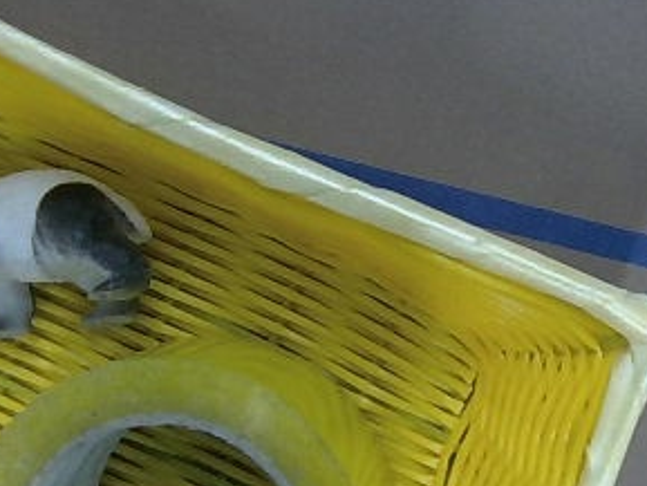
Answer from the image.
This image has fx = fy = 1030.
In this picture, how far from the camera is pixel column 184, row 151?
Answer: Roughly 26.4 centimeters.
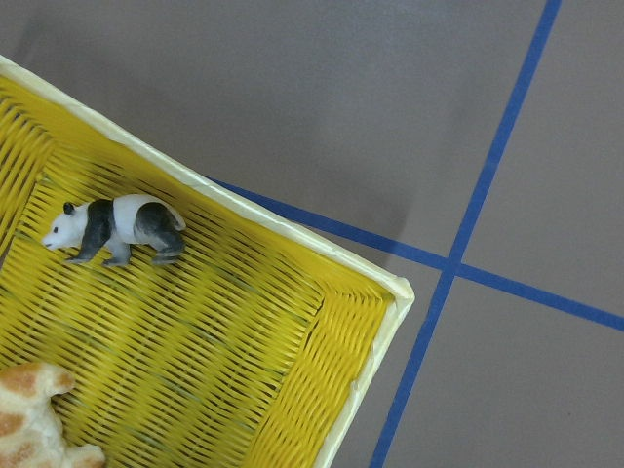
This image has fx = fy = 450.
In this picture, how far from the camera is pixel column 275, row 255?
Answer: Roughly 31.3 centimeters.
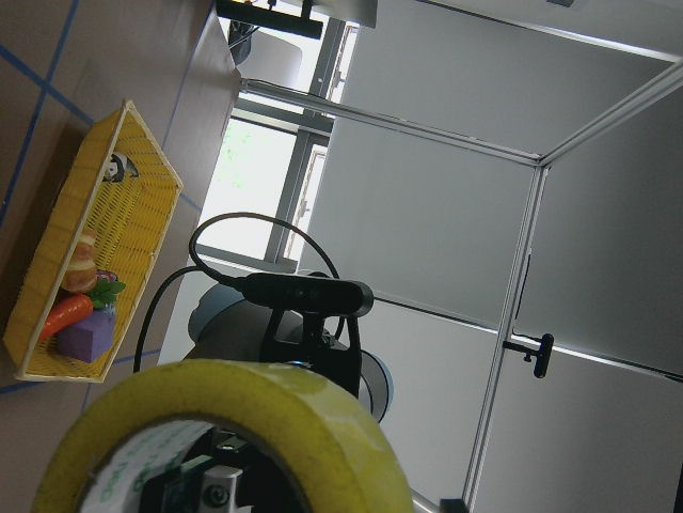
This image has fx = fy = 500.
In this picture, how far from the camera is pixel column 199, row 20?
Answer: Roughly 102.8 centimeters.
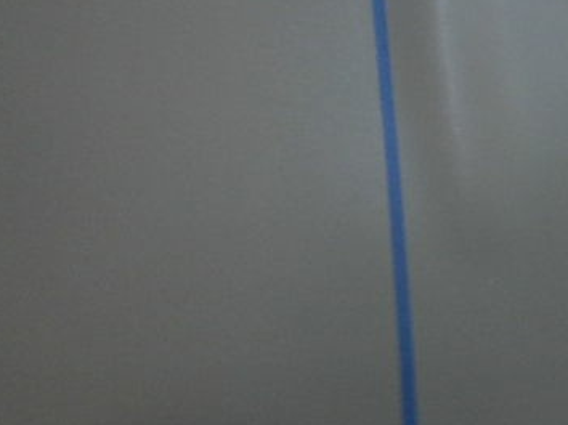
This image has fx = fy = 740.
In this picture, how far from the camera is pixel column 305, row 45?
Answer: Roughly 50.5 centimeters.
